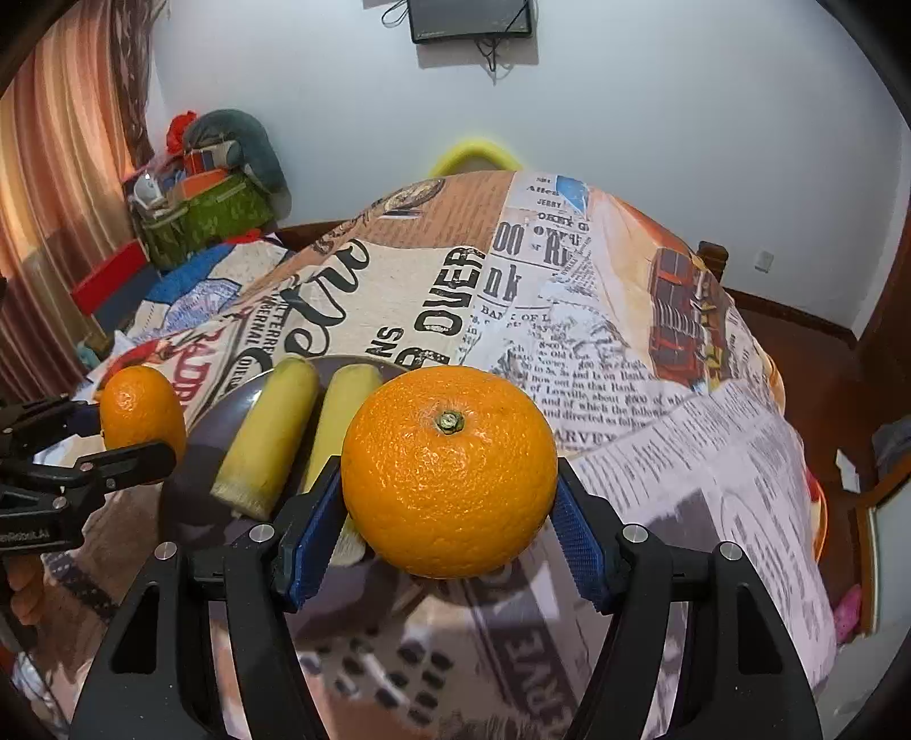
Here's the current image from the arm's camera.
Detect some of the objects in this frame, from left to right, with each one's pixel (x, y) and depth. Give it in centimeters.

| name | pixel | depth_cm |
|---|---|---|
| dark gray plate | [189, 516] | 16.0 |
| red box | [193, 161] | 101.5 |
| green bag | [234, 206] | 120.3 |
| yellow corn cob | [251, 477] | 15.4 |
| yellow corn cob | [349, 386] | 19.6 |
| yellow curved tube | [449, 163] | 112.5 |

